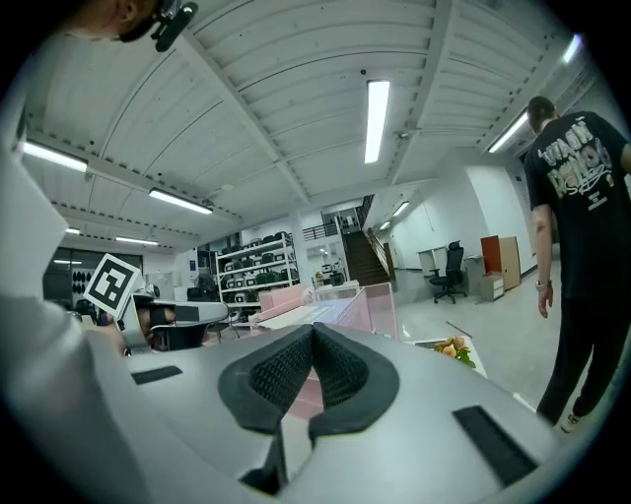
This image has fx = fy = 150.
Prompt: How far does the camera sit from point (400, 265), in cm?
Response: About 518.6 cm.

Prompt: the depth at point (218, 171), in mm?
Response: About 1988 mm.

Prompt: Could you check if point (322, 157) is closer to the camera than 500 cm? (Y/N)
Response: Y.

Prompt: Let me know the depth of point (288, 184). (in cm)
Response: About 282.0 cm.

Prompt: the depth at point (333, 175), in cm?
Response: About 279.0 cm.

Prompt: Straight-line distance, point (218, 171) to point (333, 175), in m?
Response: About 2.102 m.

